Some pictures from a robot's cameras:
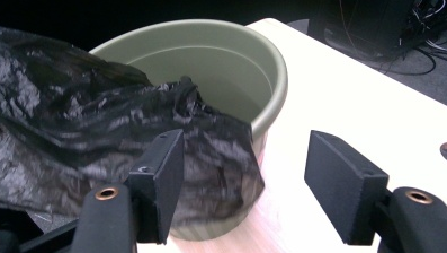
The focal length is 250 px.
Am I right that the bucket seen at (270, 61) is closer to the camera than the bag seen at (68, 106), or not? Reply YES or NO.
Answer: NO
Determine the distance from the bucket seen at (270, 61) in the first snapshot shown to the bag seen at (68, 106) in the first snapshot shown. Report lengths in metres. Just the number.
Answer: 0.18
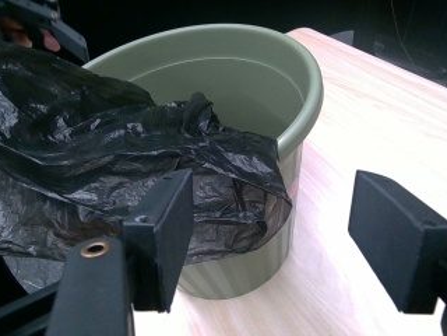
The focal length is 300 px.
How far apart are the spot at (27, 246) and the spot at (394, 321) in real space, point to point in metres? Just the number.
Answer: 0.29
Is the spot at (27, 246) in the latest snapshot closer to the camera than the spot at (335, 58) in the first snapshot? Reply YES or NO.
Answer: YES
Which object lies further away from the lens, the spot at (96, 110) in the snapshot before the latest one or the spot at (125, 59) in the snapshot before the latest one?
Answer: spot at (125, 59) in the snapshot before the latest one
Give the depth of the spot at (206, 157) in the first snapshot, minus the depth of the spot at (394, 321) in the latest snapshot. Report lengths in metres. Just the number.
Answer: -0.13
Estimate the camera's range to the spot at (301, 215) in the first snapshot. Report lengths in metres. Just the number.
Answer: 0.32
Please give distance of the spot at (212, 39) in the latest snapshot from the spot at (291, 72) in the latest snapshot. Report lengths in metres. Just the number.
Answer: 0.09
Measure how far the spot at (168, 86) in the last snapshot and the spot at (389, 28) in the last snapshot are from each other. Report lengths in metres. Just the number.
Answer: 1.66
